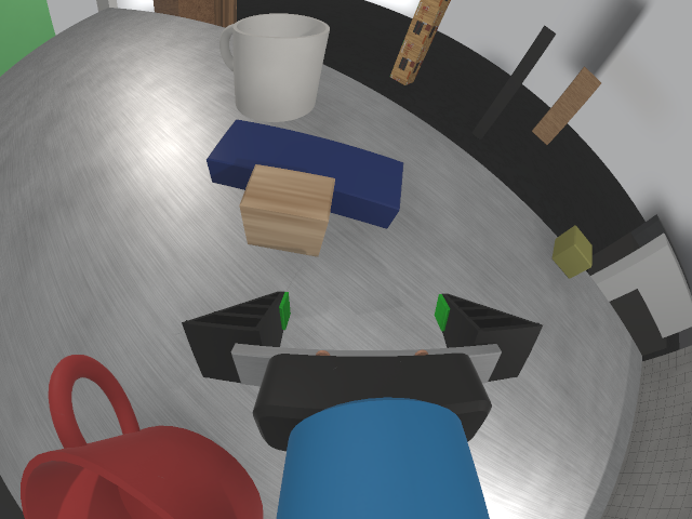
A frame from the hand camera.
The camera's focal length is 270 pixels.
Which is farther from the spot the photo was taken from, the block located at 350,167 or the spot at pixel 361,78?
That's the spot at pixel 361,78.
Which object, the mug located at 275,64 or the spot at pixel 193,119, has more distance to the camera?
My answer is the spot at pixel 193,119.
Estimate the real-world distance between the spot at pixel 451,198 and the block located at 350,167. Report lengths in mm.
approx 96 millimeters
